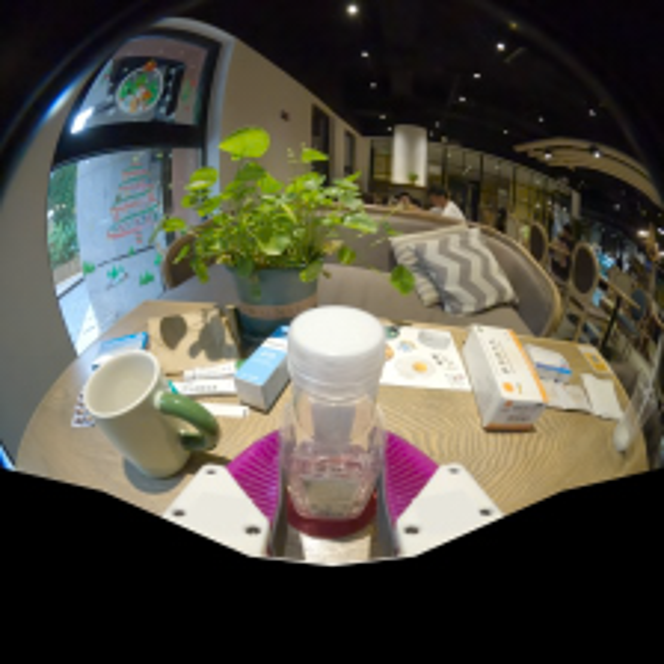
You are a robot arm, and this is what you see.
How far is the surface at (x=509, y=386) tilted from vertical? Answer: About 88 deg.
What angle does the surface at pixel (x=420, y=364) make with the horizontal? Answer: About 2 deg.
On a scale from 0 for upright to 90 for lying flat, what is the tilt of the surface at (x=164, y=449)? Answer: About 2 deg.
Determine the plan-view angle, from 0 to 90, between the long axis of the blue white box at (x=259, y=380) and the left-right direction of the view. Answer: About 69 deg.
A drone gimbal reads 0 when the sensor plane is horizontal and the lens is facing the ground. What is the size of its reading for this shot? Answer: About 58 deg.
